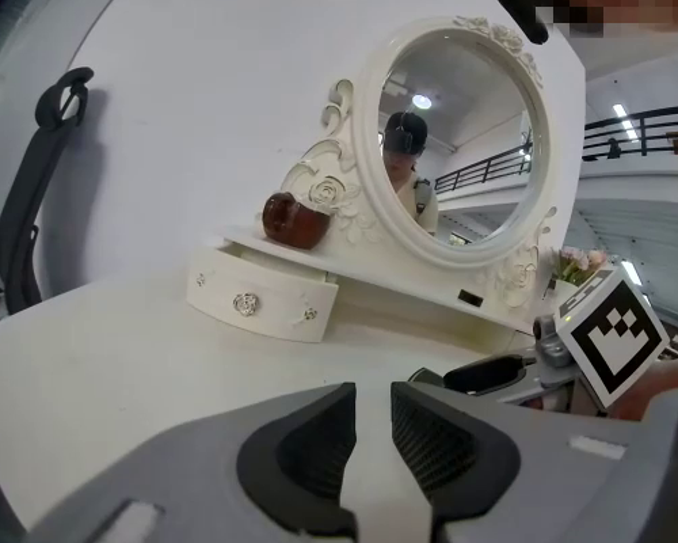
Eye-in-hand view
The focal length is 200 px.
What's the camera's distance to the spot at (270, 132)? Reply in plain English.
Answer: Seen from the camera, the spot at (270, 132) lies at a depth of 0.353 m.
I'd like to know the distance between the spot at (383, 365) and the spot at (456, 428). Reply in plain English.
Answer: The Euclidean distance from the spot at (383, 365) to the spot at (456, 428) measures 0.193 m.
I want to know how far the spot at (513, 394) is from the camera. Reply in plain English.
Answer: The distance between the camera and the spot at (513, 394) comes out to 0.097 m.
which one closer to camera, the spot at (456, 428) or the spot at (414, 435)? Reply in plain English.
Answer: Of the spot at (456, 428) and the spot at (414, 435), the one in front from the camera's view is the spot at (456, 428).
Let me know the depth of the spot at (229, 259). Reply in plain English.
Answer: The camera sees the spot at (229, 259) at a depth of 0.207 m.
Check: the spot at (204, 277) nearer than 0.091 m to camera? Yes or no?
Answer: no
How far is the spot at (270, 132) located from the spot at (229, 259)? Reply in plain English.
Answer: From the spot at (270, 132) to the spot at (229, 259) it is 0.292 m.
